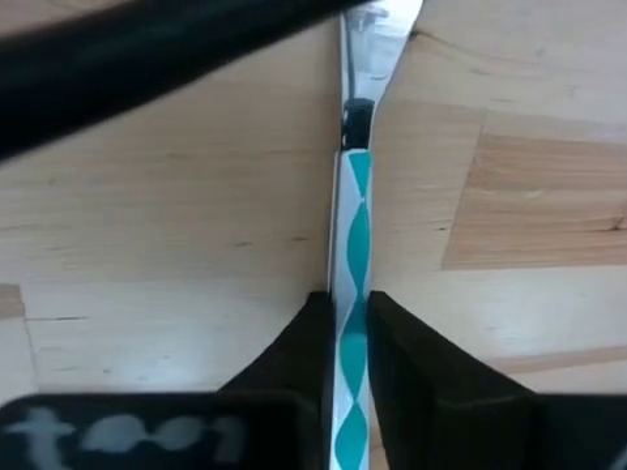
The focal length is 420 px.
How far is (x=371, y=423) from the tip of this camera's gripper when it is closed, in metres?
0.033

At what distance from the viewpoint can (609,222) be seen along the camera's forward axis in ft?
0.365

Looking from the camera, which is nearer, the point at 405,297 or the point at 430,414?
the point at 430,414

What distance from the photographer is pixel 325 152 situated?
0.258ft

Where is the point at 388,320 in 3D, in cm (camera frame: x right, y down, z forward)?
(1.6, 1.8, 8.8)

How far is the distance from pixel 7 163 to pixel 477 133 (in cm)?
8.5

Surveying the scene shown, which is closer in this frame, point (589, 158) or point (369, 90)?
point (369, 90)

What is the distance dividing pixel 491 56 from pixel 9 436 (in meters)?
0.091

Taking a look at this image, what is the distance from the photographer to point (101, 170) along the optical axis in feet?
0.227

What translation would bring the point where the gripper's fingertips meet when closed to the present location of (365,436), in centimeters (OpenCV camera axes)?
(0.3, 3.3, 0.2)

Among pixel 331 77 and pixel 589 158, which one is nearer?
pixel 331 77

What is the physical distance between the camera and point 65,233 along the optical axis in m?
0.074

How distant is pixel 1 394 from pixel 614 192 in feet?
0.490

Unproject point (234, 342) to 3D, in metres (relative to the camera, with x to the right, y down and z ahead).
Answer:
(-0.018, 0.024, 0.096)

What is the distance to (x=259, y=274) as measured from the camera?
0.292 ft

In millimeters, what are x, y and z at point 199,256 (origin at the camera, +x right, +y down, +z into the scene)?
(-22, 4, 83)

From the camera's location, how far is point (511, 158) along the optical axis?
0.093m

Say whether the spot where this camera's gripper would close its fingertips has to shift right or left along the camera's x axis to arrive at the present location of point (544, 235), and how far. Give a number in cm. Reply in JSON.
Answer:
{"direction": "right", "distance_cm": 4.8}

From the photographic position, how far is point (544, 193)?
10.1cm

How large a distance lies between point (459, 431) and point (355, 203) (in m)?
0.045

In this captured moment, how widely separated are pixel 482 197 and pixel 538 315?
47 mm

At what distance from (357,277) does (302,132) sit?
0.035m

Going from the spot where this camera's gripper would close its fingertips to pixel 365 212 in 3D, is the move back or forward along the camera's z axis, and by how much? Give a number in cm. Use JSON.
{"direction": "back", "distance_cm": 2.3}

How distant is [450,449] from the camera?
0.060 meters

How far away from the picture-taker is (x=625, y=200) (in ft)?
0.358
